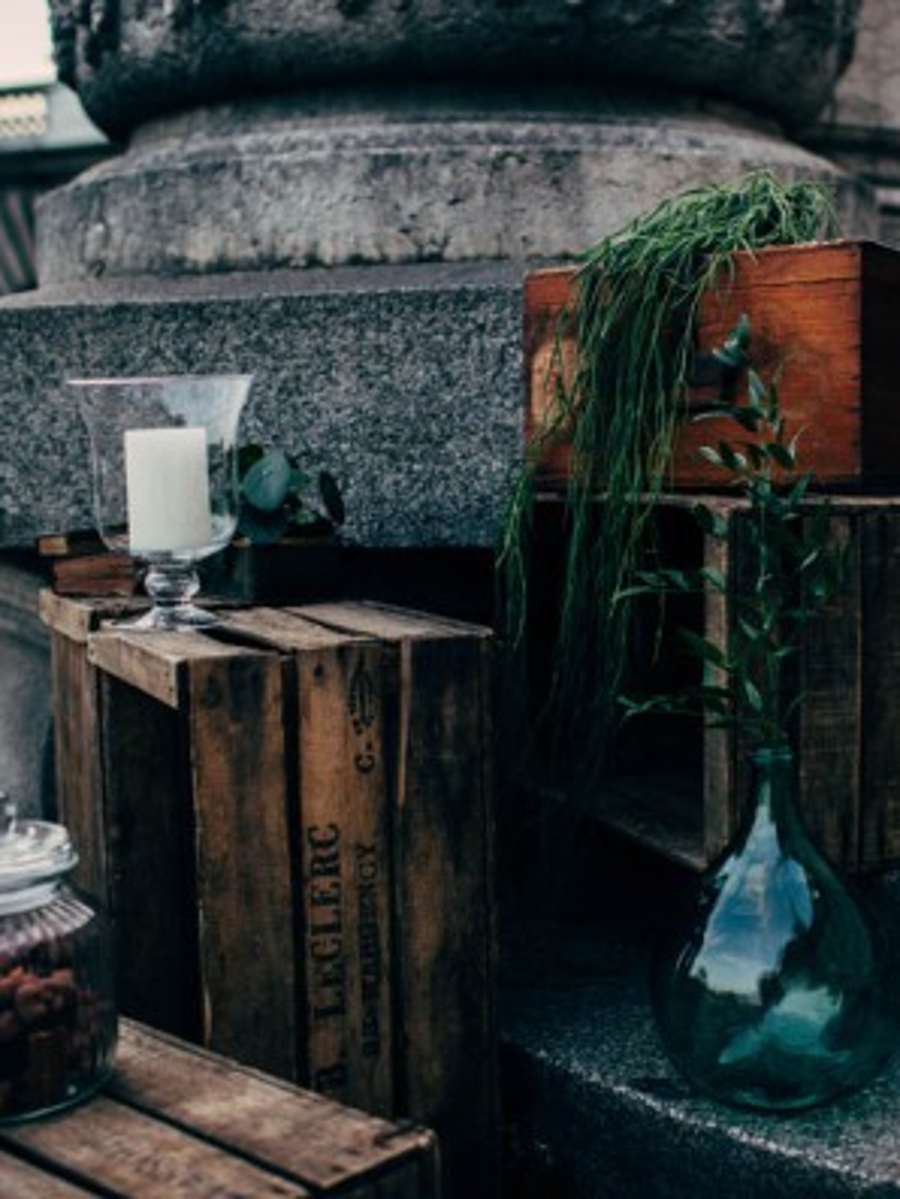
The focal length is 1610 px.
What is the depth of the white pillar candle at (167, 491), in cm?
226.2
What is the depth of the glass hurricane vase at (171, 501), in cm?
230.9
